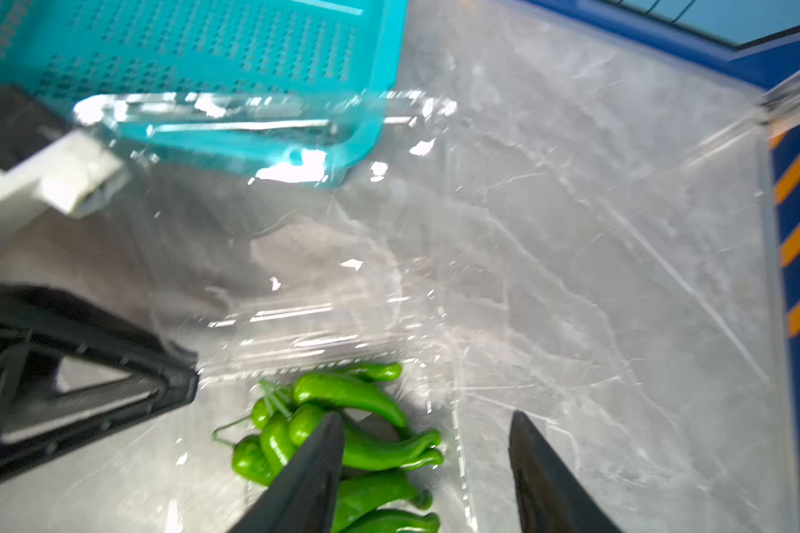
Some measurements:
[INFO] closer to TCP (the glossy slender green pepper located at (336, 390)/the teal perforated basket located at (82, 42)): The glossy slender green pepper.
